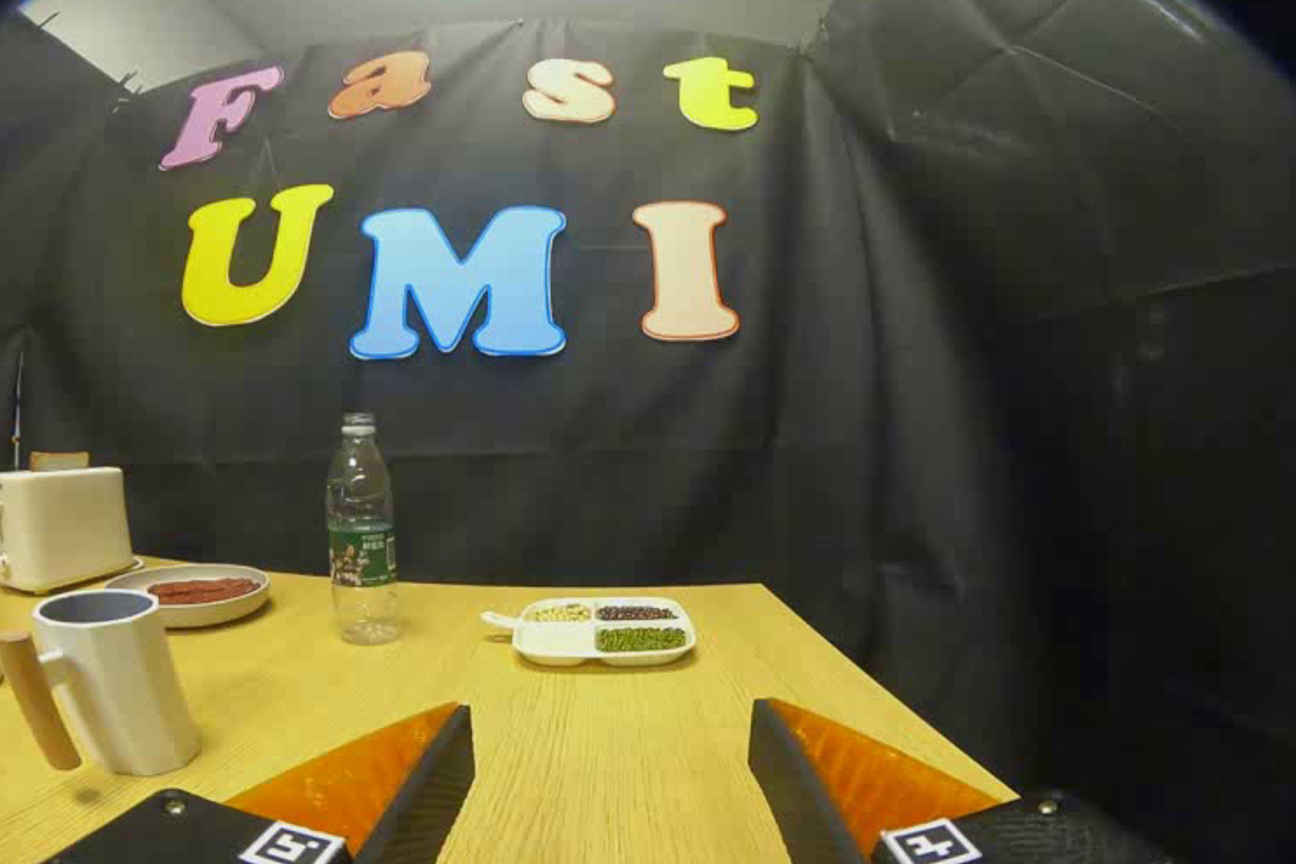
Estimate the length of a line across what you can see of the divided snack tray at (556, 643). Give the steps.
Real size ~ 14.8 cm
Edges: (511, 631), (695, 631)
Apparent size = 695 - 511 = 184 px
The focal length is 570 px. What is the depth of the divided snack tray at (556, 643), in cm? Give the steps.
Distance = focal length * real size / apparent size = 570 * 14.8 / 184 = 45.8 cm
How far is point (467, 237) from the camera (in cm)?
85.0
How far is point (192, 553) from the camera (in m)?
0.785
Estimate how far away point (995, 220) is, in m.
0.691
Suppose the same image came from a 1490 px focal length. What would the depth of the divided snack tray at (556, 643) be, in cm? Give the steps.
Distance = focal length * real size / apparent size = 1490 * 14.8 / 184 = 119.8 cm
